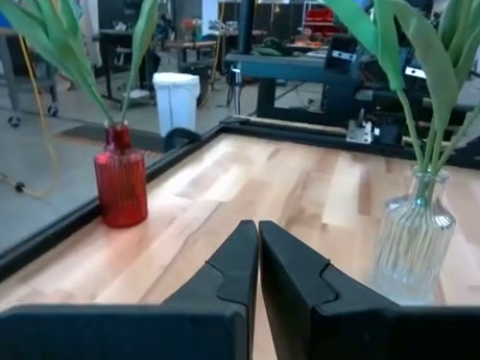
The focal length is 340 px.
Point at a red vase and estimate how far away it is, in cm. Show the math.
Position in the image: (118, 161)
Edges: (114, 126), (127, 226)
Size in the image = sqrt((127 - 114)^2 + (226 - 126)^2) = 101 px
Real size ≈ 12.5 cm
Distance from the camera = focal length * real size / size in the image = 340 * 12.5 / 101 = 42.1 cm
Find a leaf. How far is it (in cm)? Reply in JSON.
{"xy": [353, 16], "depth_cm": 26.6}
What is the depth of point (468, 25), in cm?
20.7
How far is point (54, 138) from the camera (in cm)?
318.4
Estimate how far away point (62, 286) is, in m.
0.327
